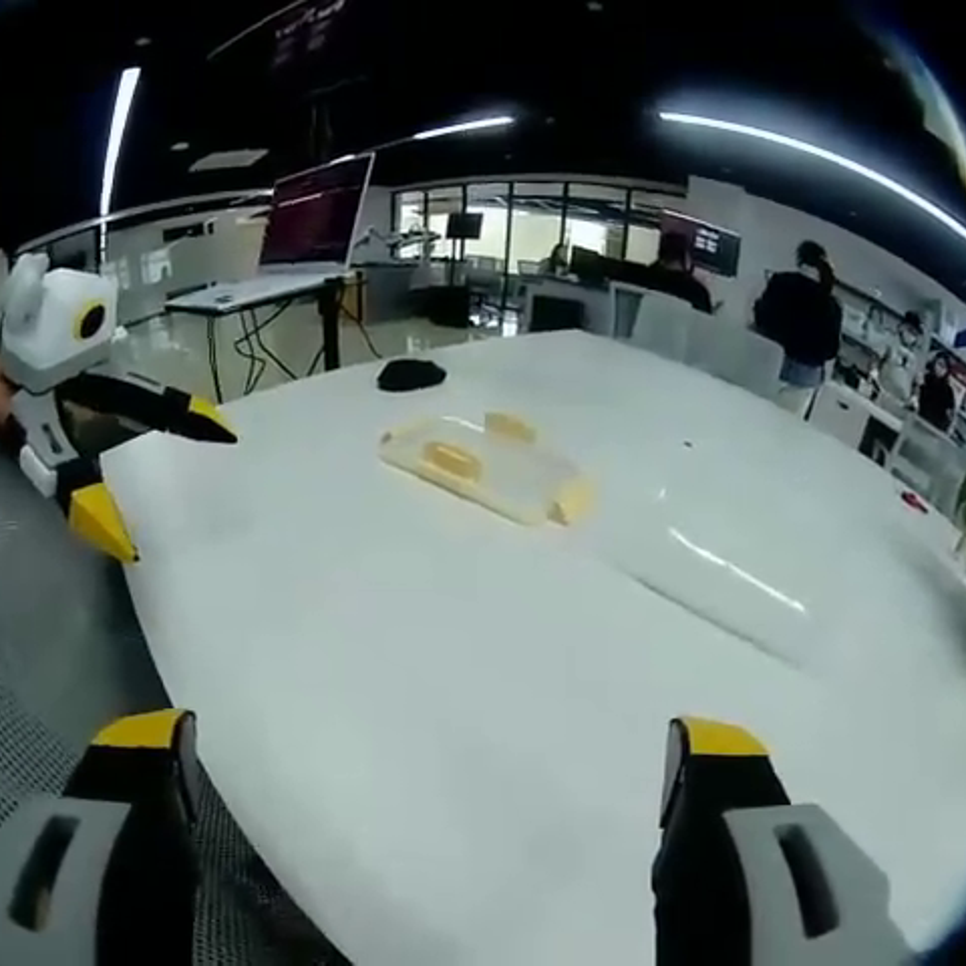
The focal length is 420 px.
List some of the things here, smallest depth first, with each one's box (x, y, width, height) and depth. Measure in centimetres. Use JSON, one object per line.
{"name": "clear plastic tray", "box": [380, 413, 214, 112], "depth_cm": 39.5}
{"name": "black computer mouse", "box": [376, 358, 71, 34], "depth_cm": 56.5}
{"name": "white desk", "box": [165, 274, 187, 96], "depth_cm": 57.9}
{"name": "computer monitor", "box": [260, 153, 114, 121], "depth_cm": 65.5}
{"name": "gray mesh chair", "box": [686, 312, 99, 86], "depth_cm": 83.8}
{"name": "gray mesh chair", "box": [630, 292, 66, 70], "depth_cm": 94.7}
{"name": "white desk", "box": [517, 274, 95, 62], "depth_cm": 332.8}
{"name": "computer monitor", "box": [570, 246, 42, 38], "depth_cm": 341.1}
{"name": "computer monitor", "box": [447, 211, 36, 28], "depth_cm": 425.9}

